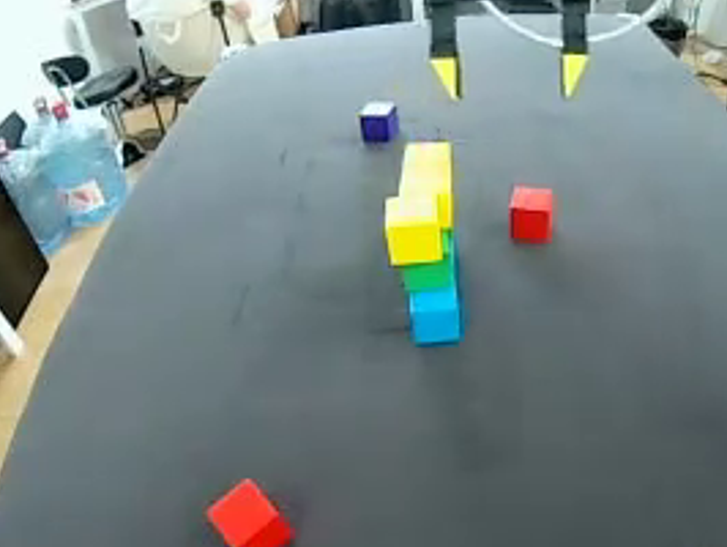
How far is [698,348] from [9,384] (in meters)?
1.86

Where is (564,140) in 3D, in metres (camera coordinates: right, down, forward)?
(0.196, -0.138, 0.546)

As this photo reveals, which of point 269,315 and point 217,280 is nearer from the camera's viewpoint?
point 269,315

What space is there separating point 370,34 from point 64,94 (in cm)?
178.5

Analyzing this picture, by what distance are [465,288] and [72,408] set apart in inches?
12.25

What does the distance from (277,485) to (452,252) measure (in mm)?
184

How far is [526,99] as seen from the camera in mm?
622

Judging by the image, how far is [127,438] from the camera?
0.36 m

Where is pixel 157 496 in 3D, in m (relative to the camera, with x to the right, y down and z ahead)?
(-0.134, 0.132, 0.326)

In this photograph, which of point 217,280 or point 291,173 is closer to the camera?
point 217,280

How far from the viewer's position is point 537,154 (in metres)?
0.53

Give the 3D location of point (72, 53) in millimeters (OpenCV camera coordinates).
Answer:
(-1564, -1190, 2611)

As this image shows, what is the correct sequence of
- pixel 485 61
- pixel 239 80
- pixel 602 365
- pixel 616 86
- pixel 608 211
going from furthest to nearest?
pixel 239 80 > pixel 485 61 > pixel 616 86 > pixel 608 211 > pixel 602 365

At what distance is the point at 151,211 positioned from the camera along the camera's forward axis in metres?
0.57

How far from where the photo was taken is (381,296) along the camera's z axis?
0.42 m

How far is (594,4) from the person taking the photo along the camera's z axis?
8.856 ft

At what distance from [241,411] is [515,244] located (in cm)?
23.9

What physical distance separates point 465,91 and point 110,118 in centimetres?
219.5

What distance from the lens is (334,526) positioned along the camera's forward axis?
0.958 feet

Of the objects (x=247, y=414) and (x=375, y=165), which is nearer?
(x=247, y=414)

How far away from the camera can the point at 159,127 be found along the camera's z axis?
103.17 inches

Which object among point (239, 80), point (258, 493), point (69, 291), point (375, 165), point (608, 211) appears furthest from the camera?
point (69, 291)

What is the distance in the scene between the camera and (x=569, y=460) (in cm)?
29.3
